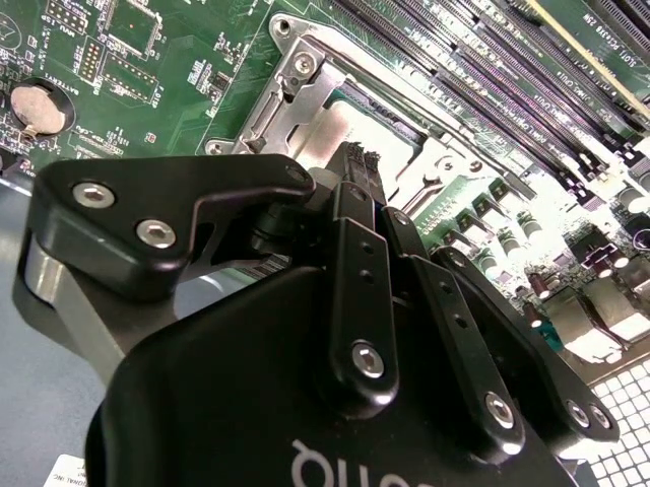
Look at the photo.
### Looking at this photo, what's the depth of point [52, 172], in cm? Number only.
7.3

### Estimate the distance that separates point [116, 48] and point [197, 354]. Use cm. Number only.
13.7

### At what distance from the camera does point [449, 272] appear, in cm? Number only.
11.2

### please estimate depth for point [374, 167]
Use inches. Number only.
6.1

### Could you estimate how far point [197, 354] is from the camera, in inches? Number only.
2.5

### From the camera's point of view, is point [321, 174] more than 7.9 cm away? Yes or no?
yes

